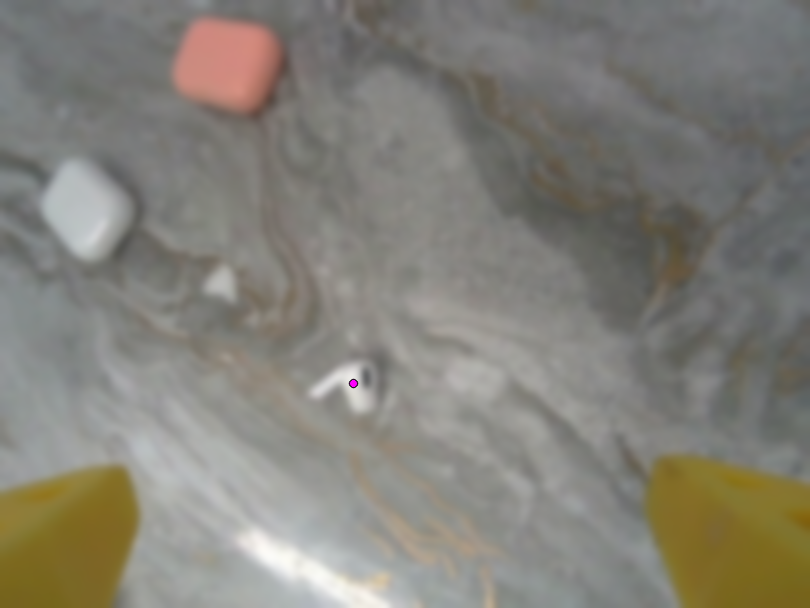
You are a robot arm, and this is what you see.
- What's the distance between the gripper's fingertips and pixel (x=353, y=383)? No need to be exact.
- 5 in
